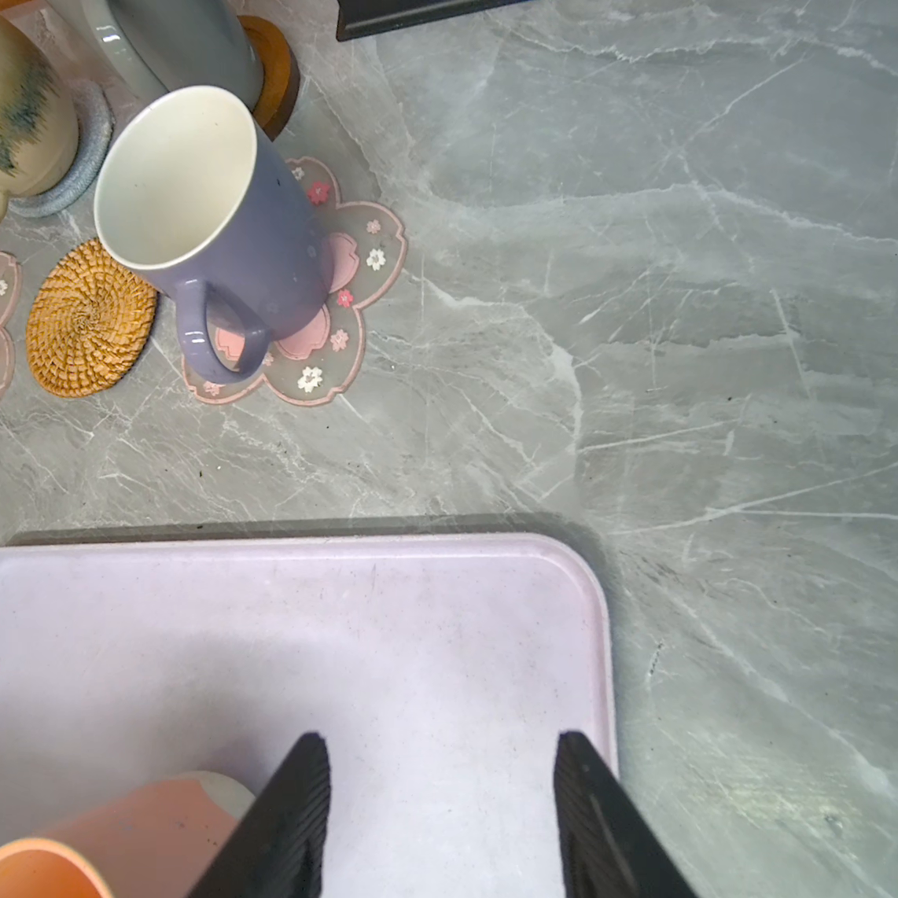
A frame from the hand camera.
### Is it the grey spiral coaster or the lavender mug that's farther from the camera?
the grey spiral coaster

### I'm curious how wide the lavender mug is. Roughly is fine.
roughly 8 centimeters

